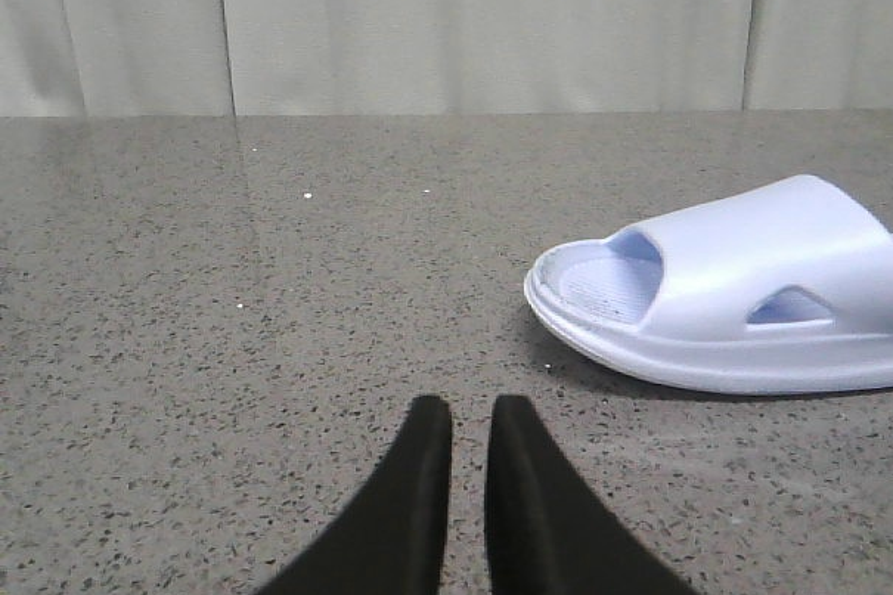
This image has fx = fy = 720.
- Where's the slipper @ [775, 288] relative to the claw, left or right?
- right
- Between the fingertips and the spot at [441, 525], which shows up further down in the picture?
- the spot at [441, 525]
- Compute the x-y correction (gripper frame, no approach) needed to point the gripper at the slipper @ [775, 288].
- right 10.7 centimeters, then down 3.3 centimeters
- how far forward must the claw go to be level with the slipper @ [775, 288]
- 13.3 centimeters
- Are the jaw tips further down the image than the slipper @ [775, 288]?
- yes
